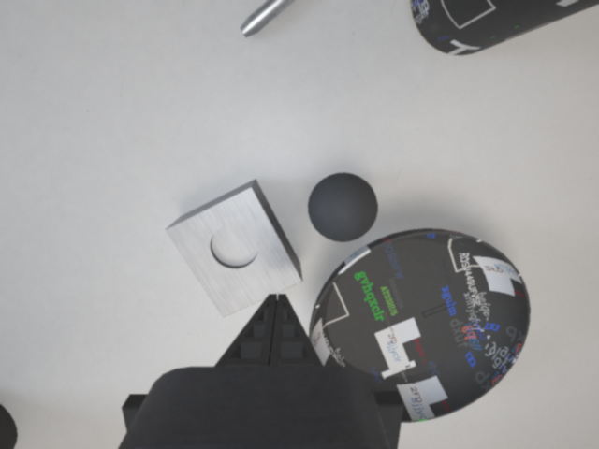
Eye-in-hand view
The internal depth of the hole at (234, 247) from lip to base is 0.5 cm.
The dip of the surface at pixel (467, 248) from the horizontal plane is 53 degrees.
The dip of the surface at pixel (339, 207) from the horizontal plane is 21 degrees.
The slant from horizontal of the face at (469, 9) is 90 degrees.
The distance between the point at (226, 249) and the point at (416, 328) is 15.7 cm.
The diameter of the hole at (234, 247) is 2.9 cm.
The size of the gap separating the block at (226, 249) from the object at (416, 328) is 1.4 cm.
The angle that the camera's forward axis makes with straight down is 17 degrees.
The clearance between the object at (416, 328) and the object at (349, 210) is 0.7 cm.
